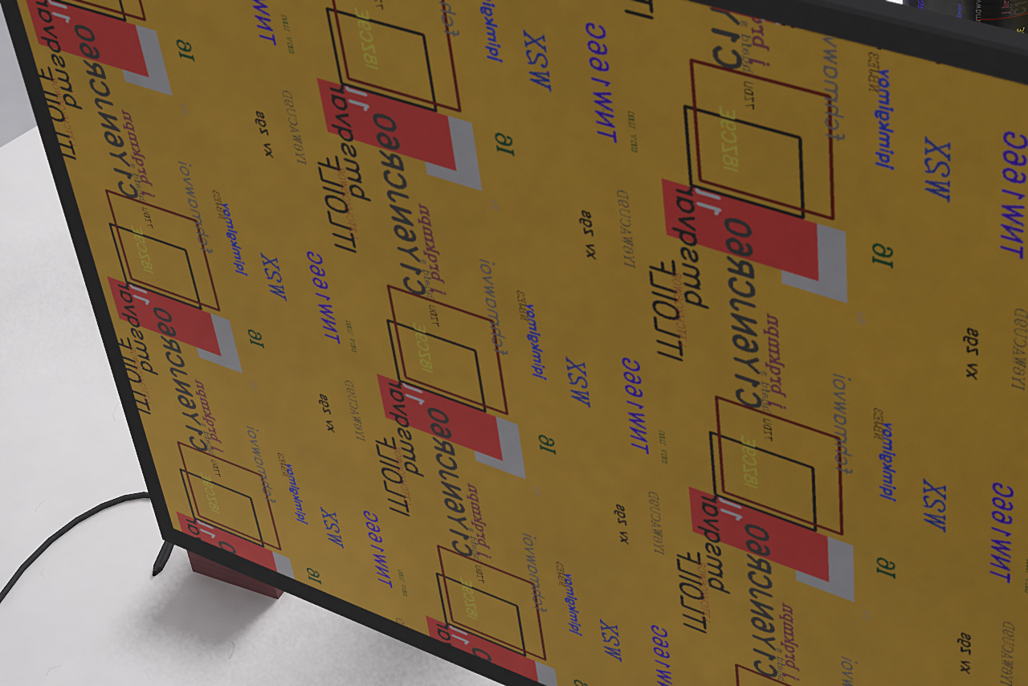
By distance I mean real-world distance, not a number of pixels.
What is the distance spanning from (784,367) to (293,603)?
46.5cm

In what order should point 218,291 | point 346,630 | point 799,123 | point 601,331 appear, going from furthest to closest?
point 346,630, point 218,291, point 601,331, point 799,123

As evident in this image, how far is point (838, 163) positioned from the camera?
0.585 meters

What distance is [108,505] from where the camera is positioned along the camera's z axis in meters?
1.119

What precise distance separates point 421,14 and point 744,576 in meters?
0.203

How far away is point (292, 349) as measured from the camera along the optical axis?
2.538ft

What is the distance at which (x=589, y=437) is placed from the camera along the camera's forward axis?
713 mm

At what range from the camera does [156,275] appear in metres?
0.792

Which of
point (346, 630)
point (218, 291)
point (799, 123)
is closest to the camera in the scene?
point (799, 123)

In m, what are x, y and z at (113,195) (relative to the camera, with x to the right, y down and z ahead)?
(-0.134, -0.049, 0.777)

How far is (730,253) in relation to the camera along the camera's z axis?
2.058ft

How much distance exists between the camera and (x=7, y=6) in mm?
745

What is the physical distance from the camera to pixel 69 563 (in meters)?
1.096

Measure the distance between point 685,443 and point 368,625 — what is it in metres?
0.214

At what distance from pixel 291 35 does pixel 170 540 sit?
29.2cm

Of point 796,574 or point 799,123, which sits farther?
point 796,574

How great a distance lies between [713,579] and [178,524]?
10.03 inches

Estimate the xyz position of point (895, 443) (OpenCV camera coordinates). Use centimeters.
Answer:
(10.5, 2.7, 63.7)

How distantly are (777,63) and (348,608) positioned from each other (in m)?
0.353

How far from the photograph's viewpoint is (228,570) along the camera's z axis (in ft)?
3.501

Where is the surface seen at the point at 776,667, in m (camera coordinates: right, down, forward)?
(0.083, 0.102, 0.732)

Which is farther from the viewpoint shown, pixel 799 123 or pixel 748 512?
pixel 748 512
